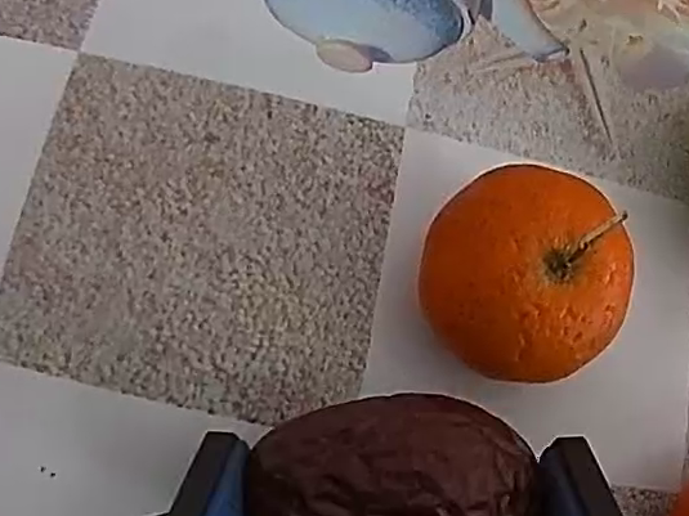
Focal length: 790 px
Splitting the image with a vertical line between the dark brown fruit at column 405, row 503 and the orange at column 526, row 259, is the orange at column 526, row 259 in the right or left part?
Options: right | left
right
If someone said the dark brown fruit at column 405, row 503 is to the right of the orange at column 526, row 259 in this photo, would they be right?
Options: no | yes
no
